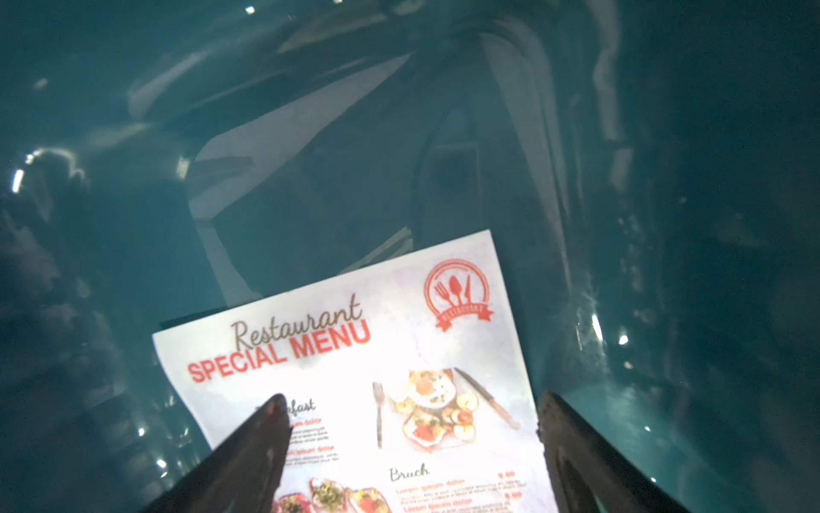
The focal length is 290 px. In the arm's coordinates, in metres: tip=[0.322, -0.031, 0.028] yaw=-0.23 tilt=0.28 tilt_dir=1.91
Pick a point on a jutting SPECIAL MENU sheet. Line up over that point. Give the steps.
Jutting SPECIAL MENU sheet: pixel (388, 349)
Spot straight below the gripper: (420, 379)
Error right in the image ≈ -0.012 m
Error up in the image ≈ 0.012 m
Image right, in the arm's axes = (cos(yaw), sin(yaw)) = (cos(-0.23), sin(-0.23)) = (0.974, -0.228)
Image up, in the arm's axes = (-sin(yaw), cos(yaw)) = (0.228, 0.974)
Move = error right * image right + error up * image up = -0.012 * (0.974, -0.228) + 0.012 * (0.228, 0.974) = (-0.009, 0.014) m
Goal = tip + move = (0.322, -0.031) + (-0.009, 0.014) = (0.313, -0.017) m
Distance to move = sqrt((-0.009)^2 + 0.014^2) = 0.017 m
Lined up before the move (within 0.02 m)? 0.017 < 0.02, so yes
